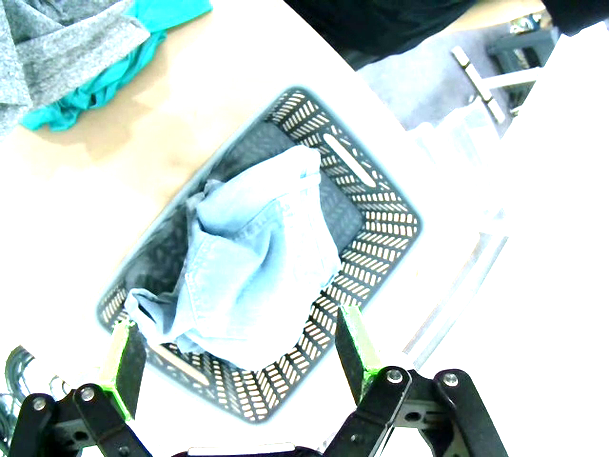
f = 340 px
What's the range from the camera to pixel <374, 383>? Approximately 9.2 cm
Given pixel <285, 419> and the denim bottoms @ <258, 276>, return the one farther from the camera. Pixel <285, 419>
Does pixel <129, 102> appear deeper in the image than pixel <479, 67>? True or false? False
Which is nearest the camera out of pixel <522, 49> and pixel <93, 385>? Pixel <93, 385>
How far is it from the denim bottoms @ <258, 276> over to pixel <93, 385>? Approximately 22.3 cm
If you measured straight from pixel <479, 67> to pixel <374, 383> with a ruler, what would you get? Approximately 199.5 cm
